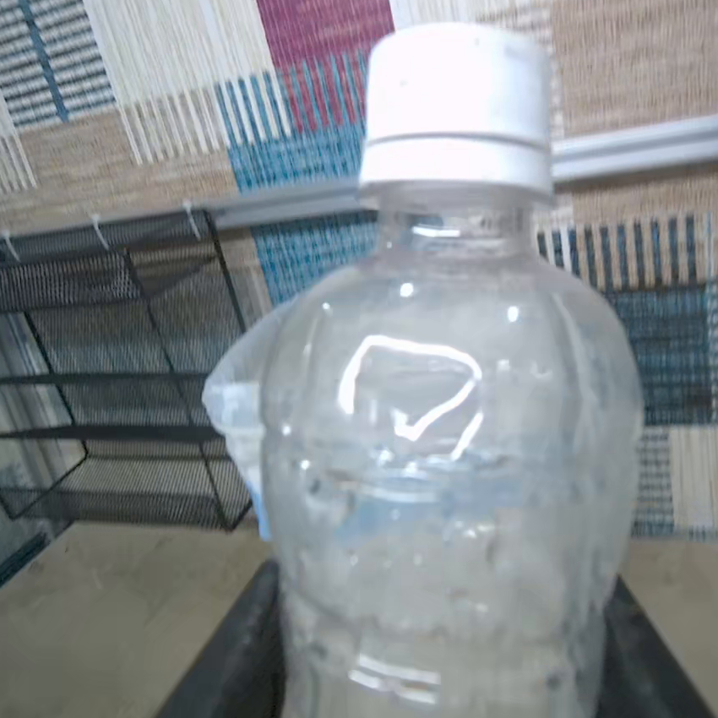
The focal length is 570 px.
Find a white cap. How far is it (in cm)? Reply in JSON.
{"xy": [454, 78], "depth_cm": 8.1}
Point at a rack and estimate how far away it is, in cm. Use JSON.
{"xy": [106, 423], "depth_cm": 77.8}
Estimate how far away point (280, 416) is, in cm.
7.7
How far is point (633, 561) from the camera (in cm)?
56.2
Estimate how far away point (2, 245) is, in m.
0.696
